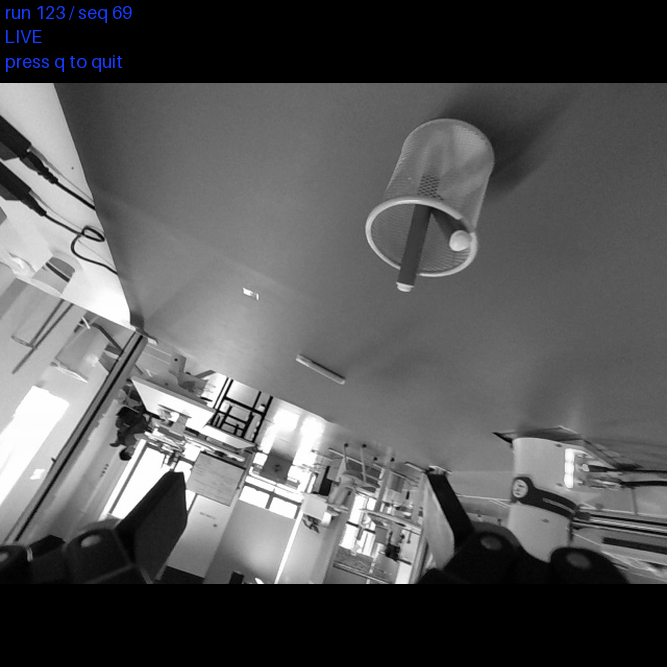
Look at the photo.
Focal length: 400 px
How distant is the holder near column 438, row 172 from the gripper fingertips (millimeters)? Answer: 261 mm
